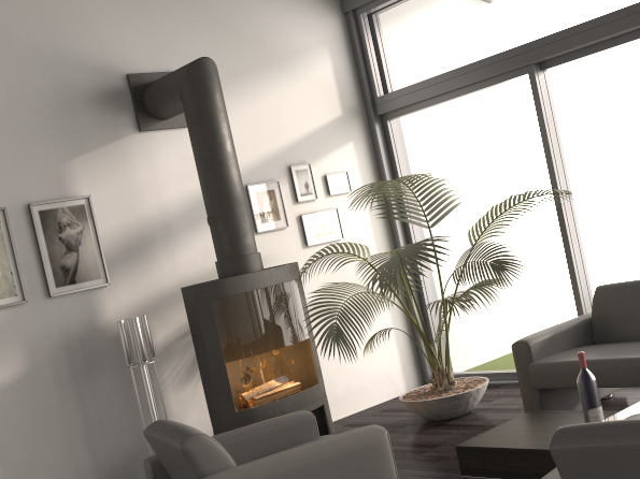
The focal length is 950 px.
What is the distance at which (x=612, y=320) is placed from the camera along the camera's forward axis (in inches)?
221

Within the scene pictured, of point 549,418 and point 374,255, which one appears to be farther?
point 374,255

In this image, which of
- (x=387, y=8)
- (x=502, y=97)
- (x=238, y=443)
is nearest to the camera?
(x=238, y=443)

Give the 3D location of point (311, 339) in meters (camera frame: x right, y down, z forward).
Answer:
(-0.05, 0.66, 6.27)

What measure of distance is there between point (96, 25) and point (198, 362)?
2288mm

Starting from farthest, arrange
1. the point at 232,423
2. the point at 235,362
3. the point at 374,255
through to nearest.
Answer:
1. the point at 374,255
2. the point at 235,362
3. the point at 232,423

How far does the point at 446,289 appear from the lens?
8.00 m

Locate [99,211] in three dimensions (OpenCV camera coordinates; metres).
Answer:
(-1.39, -0.18, 6.18)

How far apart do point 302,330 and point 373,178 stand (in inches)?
74.8

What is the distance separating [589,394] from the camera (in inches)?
162

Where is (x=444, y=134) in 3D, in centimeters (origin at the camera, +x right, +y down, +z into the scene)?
(108, -91, 822)

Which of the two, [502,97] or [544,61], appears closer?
[544,61]

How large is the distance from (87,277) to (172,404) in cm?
100

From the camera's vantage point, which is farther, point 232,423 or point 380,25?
point 380,25

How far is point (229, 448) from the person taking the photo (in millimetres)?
4484

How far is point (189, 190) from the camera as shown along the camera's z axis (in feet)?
21.6

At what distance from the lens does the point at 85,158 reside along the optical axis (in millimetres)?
6166

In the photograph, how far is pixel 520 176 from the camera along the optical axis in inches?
346

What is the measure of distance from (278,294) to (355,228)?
1.58 metres

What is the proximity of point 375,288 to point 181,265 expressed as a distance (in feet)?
5.65

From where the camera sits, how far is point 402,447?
5.78 meters

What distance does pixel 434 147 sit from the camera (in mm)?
8115

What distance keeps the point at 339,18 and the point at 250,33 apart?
35.5 inches
